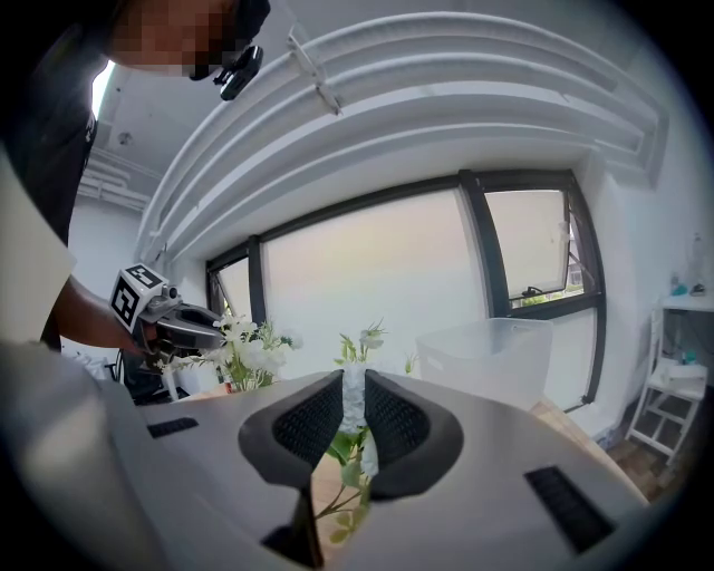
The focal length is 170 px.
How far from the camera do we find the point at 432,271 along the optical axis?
0.929m

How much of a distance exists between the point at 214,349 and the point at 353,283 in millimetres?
920

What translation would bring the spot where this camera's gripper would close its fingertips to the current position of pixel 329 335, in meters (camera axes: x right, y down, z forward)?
(-0.184, 0.287, 1.035)

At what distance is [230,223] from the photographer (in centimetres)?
103.2

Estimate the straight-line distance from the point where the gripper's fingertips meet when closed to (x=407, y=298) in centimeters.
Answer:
92.0

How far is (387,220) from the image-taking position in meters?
1.014

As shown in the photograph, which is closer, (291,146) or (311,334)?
(291,146)

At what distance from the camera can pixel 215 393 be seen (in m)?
0.538

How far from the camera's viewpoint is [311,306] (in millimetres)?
1188

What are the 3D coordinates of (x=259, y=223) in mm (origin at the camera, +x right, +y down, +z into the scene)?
(-729, -469, 1116)

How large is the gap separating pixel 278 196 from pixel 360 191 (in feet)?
1.624

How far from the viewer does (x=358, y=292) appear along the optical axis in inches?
42.24

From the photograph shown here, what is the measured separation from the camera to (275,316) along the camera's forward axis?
1.309m

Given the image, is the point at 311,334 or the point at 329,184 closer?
the point at 329,184

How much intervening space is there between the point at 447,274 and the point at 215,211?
1.732m

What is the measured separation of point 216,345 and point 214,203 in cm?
135.0

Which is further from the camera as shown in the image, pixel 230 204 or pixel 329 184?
pixel 230 204

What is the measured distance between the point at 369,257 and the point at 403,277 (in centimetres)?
24.4

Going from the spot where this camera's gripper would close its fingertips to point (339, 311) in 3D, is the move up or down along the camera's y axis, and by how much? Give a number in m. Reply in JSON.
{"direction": "down", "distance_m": 0.117}

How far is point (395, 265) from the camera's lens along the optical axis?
999mm

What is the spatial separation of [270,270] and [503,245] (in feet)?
5.525

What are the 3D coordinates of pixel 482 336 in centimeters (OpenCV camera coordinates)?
(43.8, 17.5, 49.9)

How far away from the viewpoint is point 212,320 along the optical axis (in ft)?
0.755

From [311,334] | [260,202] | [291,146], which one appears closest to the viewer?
[291,146]

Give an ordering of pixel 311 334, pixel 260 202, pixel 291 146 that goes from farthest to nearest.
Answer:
1. pixel 311 334
2. pixel 260 202
3. pixel 291 146

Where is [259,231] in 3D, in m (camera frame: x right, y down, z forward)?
(-0.800, -0.451, 1.235)

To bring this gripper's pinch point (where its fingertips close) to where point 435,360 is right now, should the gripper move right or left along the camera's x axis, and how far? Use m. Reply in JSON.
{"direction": "right", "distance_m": 0.190}
